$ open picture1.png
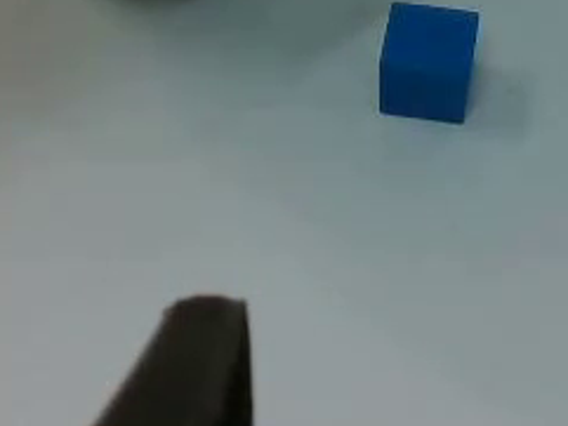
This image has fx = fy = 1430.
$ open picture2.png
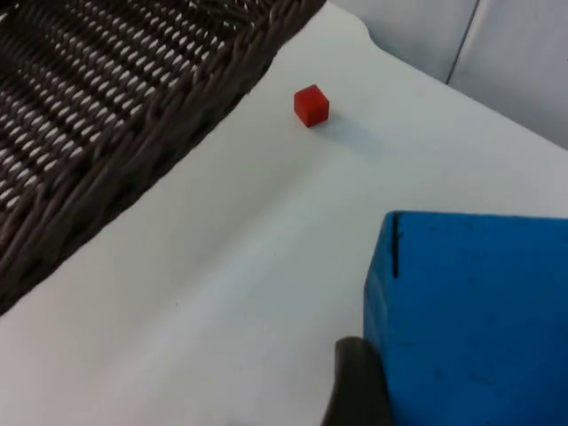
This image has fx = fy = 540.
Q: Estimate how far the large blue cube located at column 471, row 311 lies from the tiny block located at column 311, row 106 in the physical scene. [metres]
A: 0.504 m
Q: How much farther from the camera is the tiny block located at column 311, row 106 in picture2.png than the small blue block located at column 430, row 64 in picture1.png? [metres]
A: 0.121 m
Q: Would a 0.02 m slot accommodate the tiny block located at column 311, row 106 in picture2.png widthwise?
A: nope
